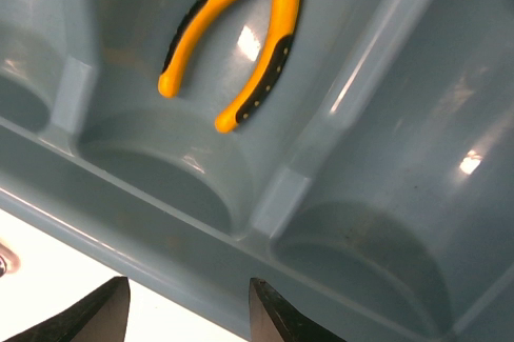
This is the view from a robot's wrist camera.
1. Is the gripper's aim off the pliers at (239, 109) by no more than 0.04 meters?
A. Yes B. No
A.
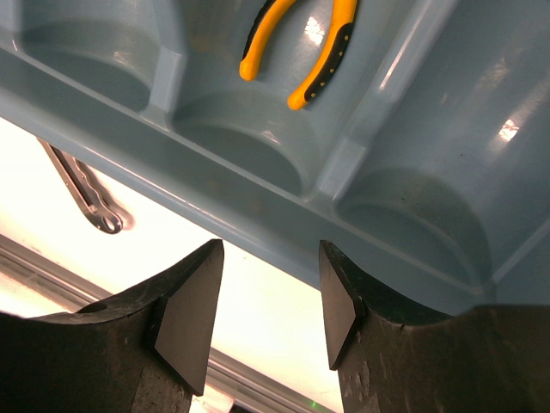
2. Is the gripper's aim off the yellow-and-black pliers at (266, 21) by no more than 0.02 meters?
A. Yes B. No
B.
